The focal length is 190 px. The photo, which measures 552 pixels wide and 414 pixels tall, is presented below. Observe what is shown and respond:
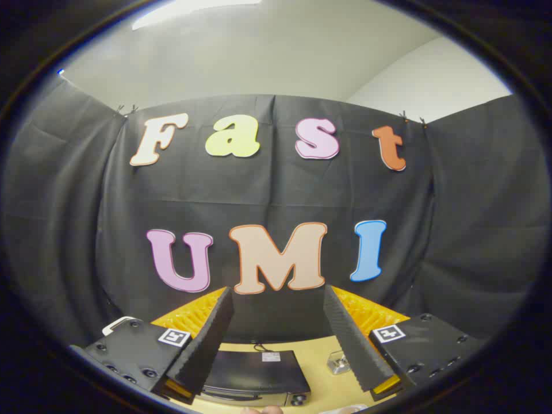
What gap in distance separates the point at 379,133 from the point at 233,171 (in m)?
0.744

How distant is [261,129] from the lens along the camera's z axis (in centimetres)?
72.0

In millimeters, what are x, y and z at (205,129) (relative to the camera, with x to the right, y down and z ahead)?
(-306, -389, 713)

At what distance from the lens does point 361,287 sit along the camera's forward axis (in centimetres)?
67.1

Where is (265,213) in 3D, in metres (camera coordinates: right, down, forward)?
(-0.038, 0.024, 0.670)

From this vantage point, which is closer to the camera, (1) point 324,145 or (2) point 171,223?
(2) point 171,223

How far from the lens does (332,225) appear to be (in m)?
0.685

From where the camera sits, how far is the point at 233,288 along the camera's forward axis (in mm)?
628

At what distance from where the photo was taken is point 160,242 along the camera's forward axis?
631 millimetres

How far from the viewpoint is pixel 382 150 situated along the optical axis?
2.522ft

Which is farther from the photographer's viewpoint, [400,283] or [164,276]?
[400,283]

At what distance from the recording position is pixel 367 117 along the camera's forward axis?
2.622 feet

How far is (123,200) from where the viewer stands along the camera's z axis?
0.639 m

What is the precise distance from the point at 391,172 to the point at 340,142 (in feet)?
0.984

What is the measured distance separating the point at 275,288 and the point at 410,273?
0.704 meters

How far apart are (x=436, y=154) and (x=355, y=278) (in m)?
0.932
